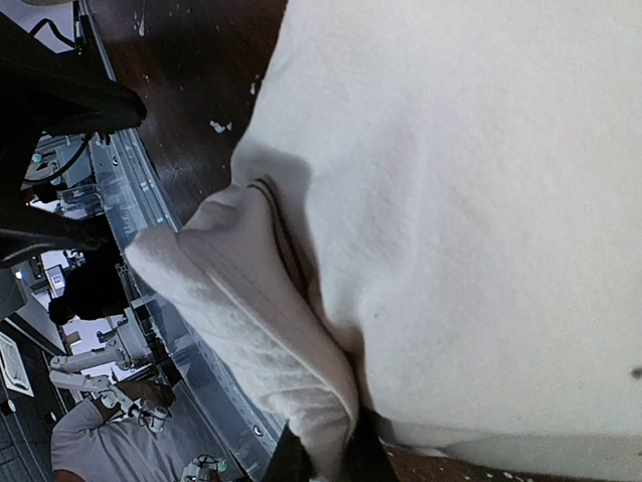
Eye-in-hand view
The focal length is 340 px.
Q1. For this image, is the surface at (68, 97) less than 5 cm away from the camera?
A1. Nope

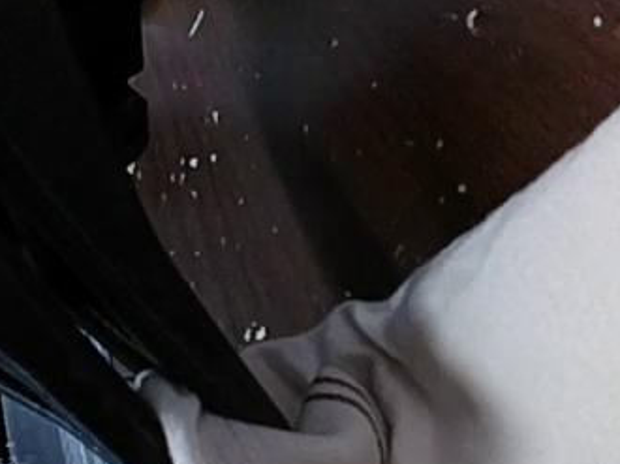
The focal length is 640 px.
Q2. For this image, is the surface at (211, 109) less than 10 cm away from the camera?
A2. Nope

